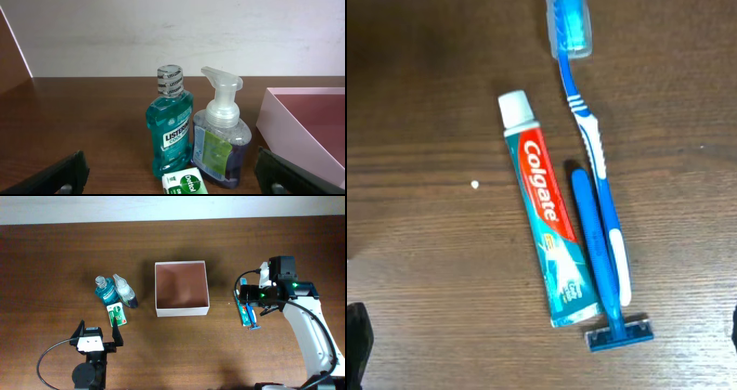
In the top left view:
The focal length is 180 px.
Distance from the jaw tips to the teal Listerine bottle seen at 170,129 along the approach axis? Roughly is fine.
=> Close to 11 centimeters.
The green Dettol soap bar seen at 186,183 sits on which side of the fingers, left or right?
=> Right for the green Dettol soap bar seen at 186,183.
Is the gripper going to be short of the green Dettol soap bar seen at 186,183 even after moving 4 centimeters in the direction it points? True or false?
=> true
